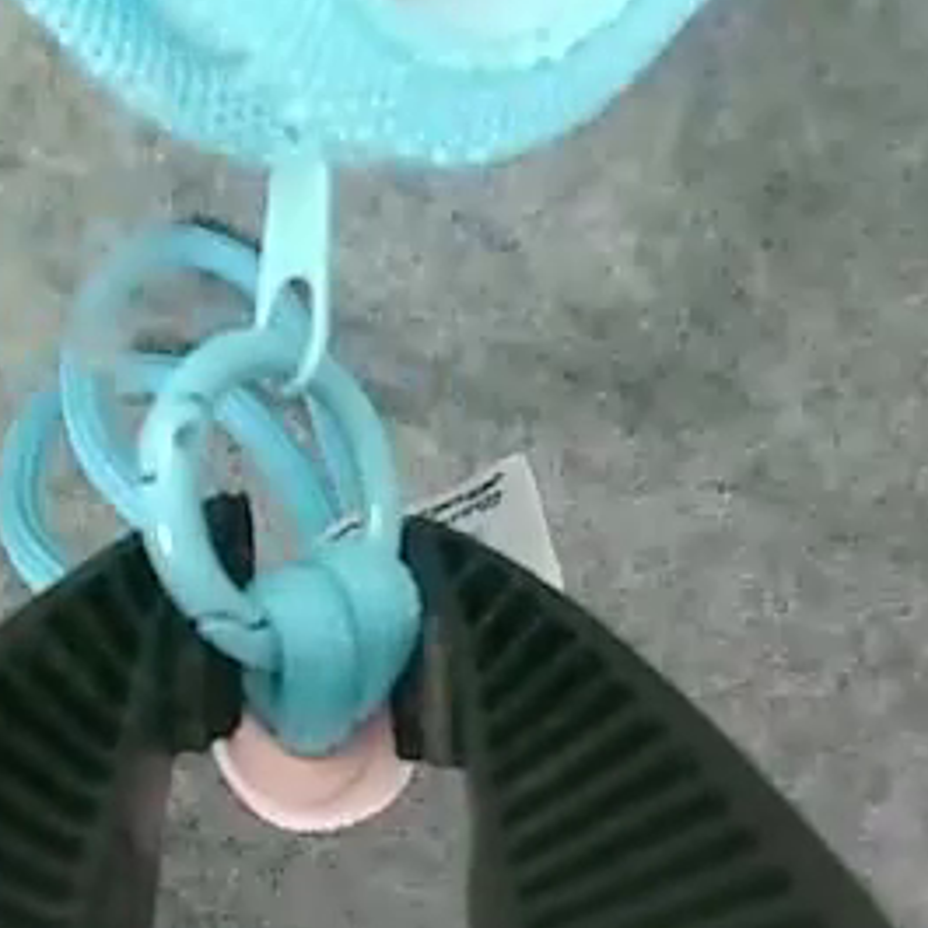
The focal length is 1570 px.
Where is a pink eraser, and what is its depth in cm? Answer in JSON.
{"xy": [306, 796], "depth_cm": 12.7}
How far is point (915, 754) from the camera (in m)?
0.239
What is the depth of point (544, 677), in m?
0.112
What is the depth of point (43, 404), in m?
0.215
